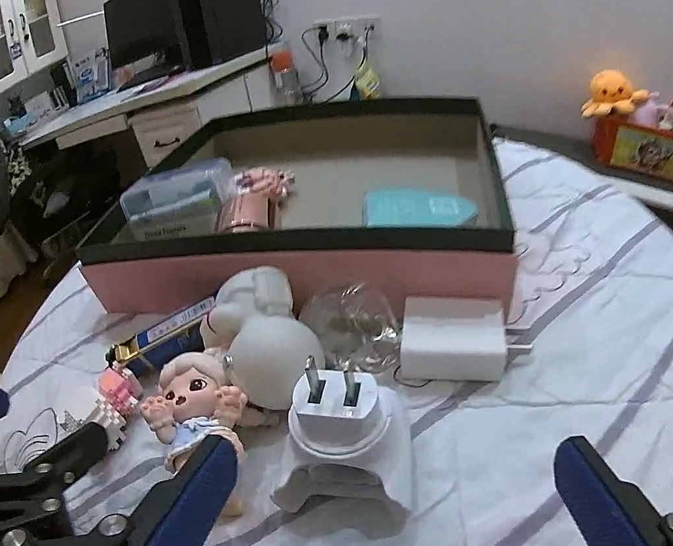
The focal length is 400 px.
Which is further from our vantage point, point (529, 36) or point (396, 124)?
point (529, 36)

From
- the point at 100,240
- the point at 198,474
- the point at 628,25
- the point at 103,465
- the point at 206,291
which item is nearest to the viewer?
the point at 198,474

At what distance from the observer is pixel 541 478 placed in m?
0.133

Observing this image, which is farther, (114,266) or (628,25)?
(628,25)

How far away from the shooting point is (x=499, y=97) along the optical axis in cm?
118.1

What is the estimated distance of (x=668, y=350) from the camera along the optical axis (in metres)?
0.162

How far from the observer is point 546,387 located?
0.545 ft

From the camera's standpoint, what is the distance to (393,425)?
13.2cm

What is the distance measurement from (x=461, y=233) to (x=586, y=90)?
4.143ft

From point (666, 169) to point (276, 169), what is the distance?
1129 millimetres

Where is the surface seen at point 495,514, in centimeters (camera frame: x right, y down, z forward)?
(6.0, 9.2, 12.6)

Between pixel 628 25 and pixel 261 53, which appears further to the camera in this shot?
pixel 261 53

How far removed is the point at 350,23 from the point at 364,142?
1.109 metres

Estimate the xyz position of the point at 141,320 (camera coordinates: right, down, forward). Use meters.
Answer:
(-0.137, 0.029, 0.258)

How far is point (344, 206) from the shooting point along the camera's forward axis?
31.4cm

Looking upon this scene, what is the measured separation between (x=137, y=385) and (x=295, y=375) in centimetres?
10.1

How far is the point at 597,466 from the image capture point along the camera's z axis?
0.073 metres

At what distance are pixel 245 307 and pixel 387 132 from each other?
26.2 centimetres

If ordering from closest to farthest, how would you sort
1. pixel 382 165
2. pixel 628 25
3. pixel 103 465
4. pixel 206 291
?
pixel 103 465, pixel 206 291, pixel 382 165, pixel 628 25

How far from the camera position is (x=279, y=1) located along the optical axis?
4.068 ft

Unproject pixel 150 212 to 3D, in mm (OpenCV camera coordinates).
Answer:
(-143, -50, 287)

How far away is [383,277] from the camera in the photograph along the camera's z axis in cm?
20.0

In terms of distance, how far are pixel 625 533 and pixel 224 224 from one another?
0.795ft
